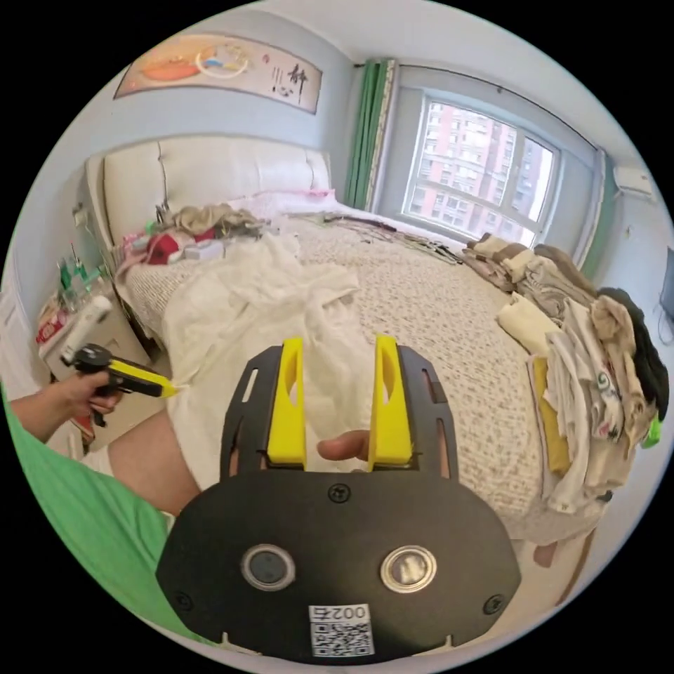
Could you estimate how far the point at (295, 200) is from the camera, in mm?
1526 mm

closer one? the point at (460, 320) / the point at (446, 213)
the point at (460, 320)

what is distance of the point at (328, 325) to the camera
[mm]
412 mm

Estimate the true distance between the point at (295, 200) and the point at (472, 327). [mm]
1815 mm

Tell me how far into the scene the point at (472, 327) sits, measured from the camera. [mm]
500 mm

